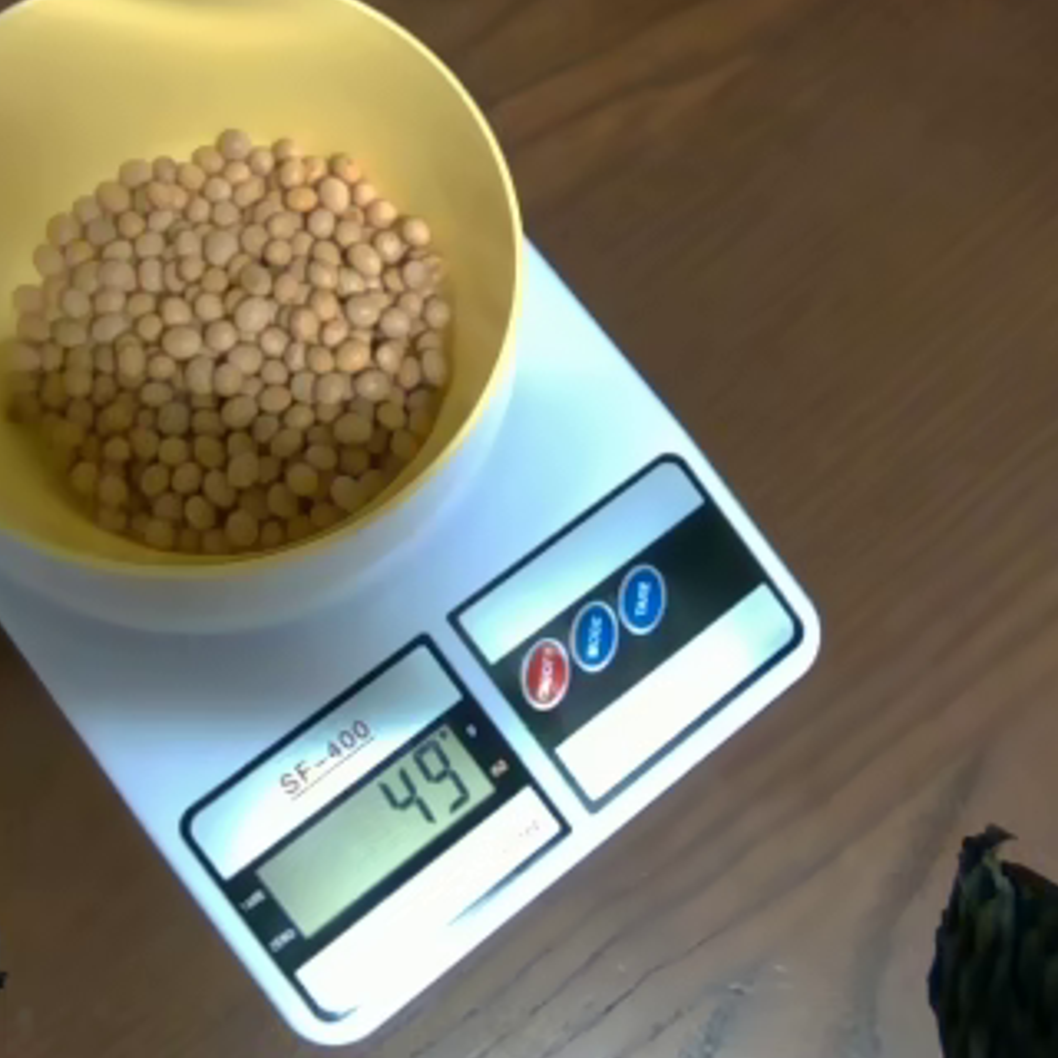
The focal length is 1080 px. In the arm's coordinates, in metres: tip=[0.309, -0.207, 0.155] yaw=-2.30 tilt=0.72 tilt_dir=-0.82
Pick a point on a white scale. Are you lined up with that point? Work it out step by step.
White scale: at (395, 772)
Where the gripper would land if it went straight down: (413, 868)
Offset right in the picture ≈ -0.005 m
Offset up in the picture ≈ 0.020 m
Picture right, in the arm's axes = (cos(yaw), sin(yaw)) = (cos(-2.30), sin(-2.30)) = (-0.666, -0.746)
Picture up, in the arm's axes = (-sin(yaw), cos(yaw)) = (0.746, -0.666)
Move = offset right × picture right + offset up × picture up = -0.005 × (-0.666, -0.746) + 0.020 × (0.746, -0.666) = (0.018, -0.010) m
Target = tip + move = (0.309, -0.207) + (0.018, -0.010) = (0.327, -0.217) m
Distance to move = √(0.018² + (-0.010)²) = 0.021 m
Lined up (within 0.02 m)? 0.021 ≥ 0.02, so no
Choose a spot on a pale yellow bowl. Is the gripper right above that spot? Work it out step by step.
Pale yellow bowl: at (183, 193)
Where the gripper would land if it went straight down: (413, 868)
Offset right in the picture ≈ -0.055 m
Offset up in the picture ≈ 0.143 m
Picture right, in the arm's axes = (cos(yaw), sin(yaw)) = (cos(-2.30), sin(-2.30)) = (-0.666, -0.746)
Picture up, in the arm's axes = (-sin(yaw), cos(yaw)) = (0.746, -0.666)
Move = offset right × picture right + offset up × picture up = -0.055 × (-0.666, -0.746) + 0.143 × (0.746, -0.666) = (0.143, -0.054) m
Target = tip + move = (0.309, -0.207) + (0.143, -0.054) = (0.452, -0.261) m
Distance to move = √(0.143² + (-0.054)²) = 0.153 m
Lined up (within 0.02 m)? 0.153 ≥ 0.02, so no
